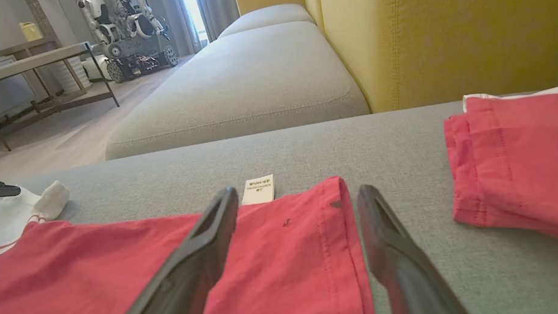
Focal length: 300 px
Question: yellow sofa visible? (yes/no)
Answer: yes

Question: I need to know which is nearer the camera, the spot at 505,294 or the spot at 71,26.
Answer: the spot at 505,294

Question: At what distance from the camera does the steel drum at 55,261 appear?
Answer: no steel drum visible

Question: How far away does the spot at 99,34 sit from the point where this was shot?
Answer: 321.0 centimeters

